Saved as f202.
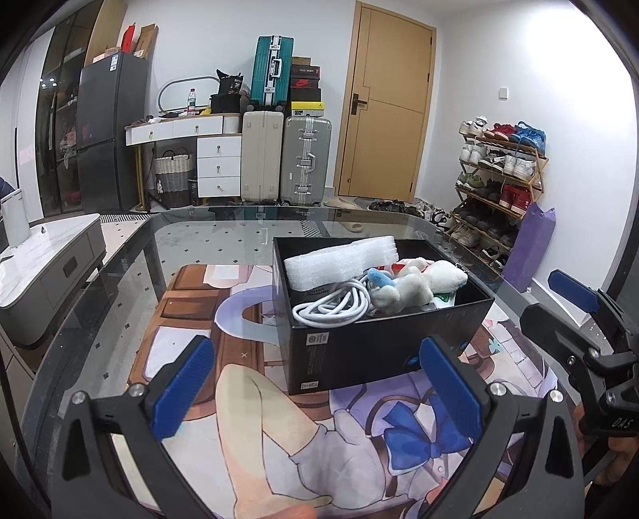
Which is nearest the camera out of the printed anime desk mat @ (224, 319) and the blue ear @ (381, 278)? the blue ear
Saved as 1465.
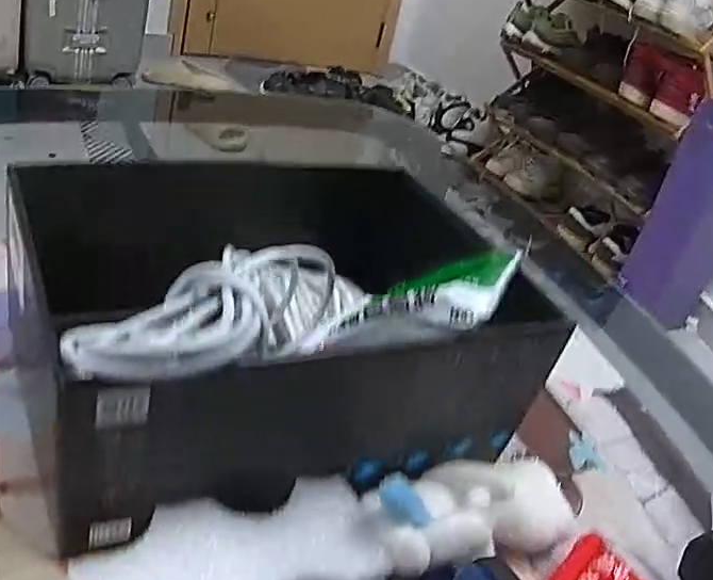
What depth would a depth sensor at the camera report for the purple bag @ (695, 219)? 134.8 centimeters
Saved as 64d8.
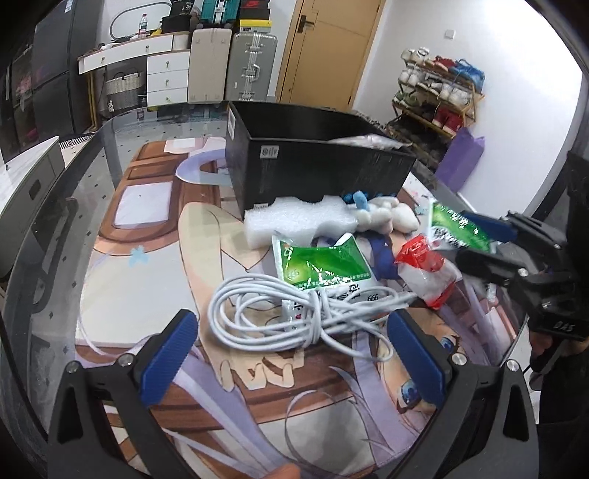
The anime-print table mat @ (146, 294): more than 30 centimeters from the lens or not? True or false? false
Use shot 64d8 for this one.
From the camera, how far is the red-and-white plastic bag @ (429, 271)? 16.9 centimeters
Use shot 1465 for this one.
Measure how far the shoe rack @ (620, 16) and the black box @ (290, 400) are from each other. 161.7 centimeters
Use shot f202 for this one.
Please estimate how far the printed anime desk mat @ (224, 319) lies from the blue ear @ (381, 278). 15.4 centimeters
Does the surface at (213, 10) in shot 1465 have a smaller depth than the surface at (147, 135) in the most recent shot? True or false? false
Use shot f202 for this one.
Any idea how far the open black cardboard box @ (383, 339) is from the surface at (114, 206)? 230.5 centimeters
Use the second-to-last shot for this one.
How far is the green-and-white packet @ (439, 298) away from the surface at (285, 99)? 46.4 centimeters
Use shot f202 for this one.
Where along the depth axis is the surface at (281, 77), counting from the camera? 139.6 centimeters
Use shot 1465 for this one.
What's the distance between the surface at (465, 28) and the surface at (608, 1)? 95.9 centimeters
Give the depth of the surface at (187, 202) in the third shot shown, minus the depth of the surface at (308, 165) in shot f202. -153.5 centimeters
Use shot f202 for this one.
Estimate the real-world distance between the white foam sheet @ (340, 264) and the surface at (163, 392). 13.6 centimeters
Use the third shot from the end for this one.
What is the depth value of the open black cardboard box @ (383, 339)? 15.3 centimeters
